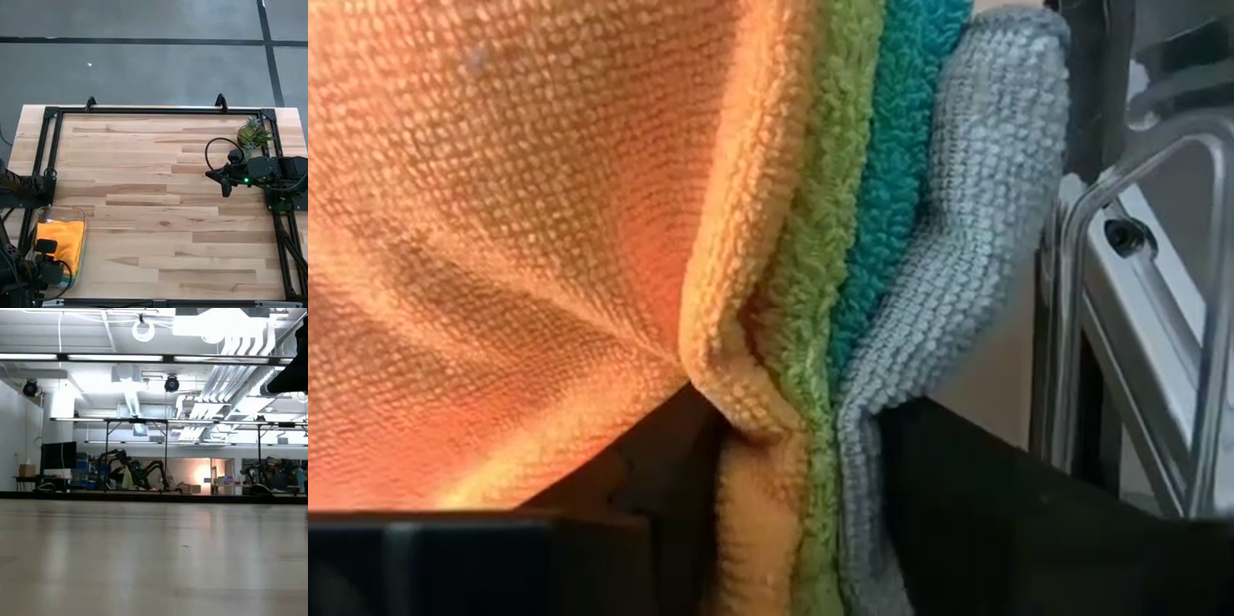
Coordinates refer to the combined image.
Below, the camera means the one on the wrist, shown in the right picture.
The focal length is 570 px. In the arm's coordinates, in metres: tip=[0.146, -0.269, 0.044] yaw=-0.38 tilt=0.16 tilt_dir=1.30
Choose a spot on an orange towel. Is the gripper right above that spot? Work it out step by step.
Orange towel: pixel (448, 246)
Where the gripper would land: (805, 403)
Offset right in the image ≈ -0.058 m
Offset up in the image ≈ 0.032 m
Image right, in the arm's axes = (cos(yaw), sin(yaw)) = (cos(-0.38), sin(-0.38)) = (0.929, -0.371)
Image up, in the arm's axes = (-sin(yaw), cos(yaw)) = (0.371, 0.929)
Move = offset right × image right + offset up × image up = -0.058 × (0.929, -0.371) + 0.032 × (0.371, 0.929) = (-0.042, 0.051) m
New position = tip + move = (0.146, -0.269) + (-0.042, 0.051) = (0.104, -0.218) m
Length of the move = √((-0.042)² + 0.051²) = 0.066 m
Lined up (within 0.02 m)? 0.066 ≥ 0.02, so no
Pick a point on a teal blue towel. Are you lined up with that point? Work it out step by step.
Teal blue towel: pixel (909, 124)
Where the gripper would land: (805, 403)
Offset right in the image ≈ 0.013 m
Offset up in the image ≈ 0.049 m
Image right, in the arm's axes = (cos(yaw), sin(yaw)) = (cos(-0.38), sin(-0.38)) = (0.929, -0.371)
Image up, in the arm's axes = (-sin(yaw), cos(yaw)) = (0.371, 0.929)
Move = offset right × image right + offset up × image up = 0.013 × (0.929, -0.371) + 0.049 × (0.371, 0.929) = (0.030, 0.041) m
New position = tip + move = (0.146, -0.269) + (0.030, 0.041) = (0.176, -0.228) m
Length of the move = √(0.030² + 0.041²) = 0.051 m
Lined up (within 0.02 m)? 0.051 ≥ 0.02, so no
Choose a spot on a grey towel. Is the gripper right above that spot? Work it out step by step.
Grey towel: pixel (978, 226)
Where the gripper would land: (805, 403)
Offset right in the image ≈ 0.023 m
Offset up in the image ≈ 0.035 m
Image right, in the arm's axes = (cos(yaw), sin(yaw)) = (cos(-0.38), sin(-0.38)) = (0.929, -0.371)
Image up, in the arm's axes = (-sin(yaw), cos(yaw)) = (0.371, 0.929)
Move = offset right × image right + offset up × image up = 0.023 × (0.929, -0.371) + 0.035 × (0.371, 0.929) = (0.034, 0.024) m
New position = tip + move = (0.146, -0.269) + (0.034, 0.024) = (0.180, -0.245) m
Length of the move = √(0.034² + 0.024²) = 0.042 m
Lined up (within 0.02 m)? 0.042 ≥ 0.02, so no
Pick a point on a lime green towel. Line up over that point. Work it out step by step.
Lime green towel: pixel (838, 176)
Where the gripper would land: (805, 403)
Offset right in the image ≈ 0.003 m
Offset up in the image ≈ 0.042 m
Image right, in the arm's axes = (cos(yaw), sin(yaw)) = (cos(-0.38), sin(-0.38)) = (0.929, -0.371)
Image up, in the arm's axes = (-sin(yaw), cos(yaw)) = (0.371, 0.929)
Move = offset right × image right + offset up × image up = 0.003 × (0.929, -0.371) + 0.042 × (0.371, 0.929) = (0.018, 0.038) m
New position = tip + move = (0.146, -0.269) + (0.018, 0.038) = (0.164, -0.231) m
Length of the move = √(0.018² + 0.038²) = 0.042 m
Lined up to begin with (within 0.02 m)? 0.042 ≥ 0.02, so no
